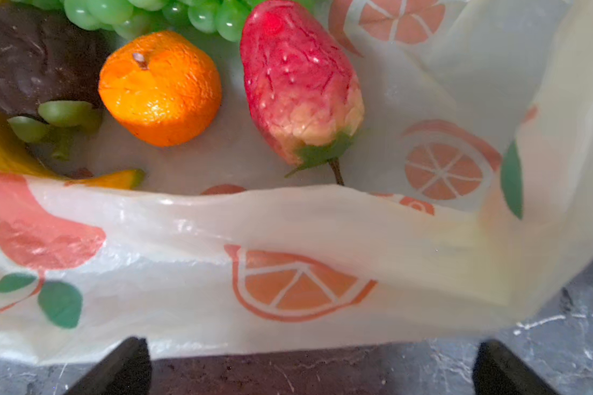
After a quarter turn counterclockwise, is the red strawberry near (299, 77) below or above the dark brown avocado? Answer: above
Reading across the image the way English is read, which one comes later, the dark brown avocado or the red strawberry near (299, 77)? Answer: the red strawberry
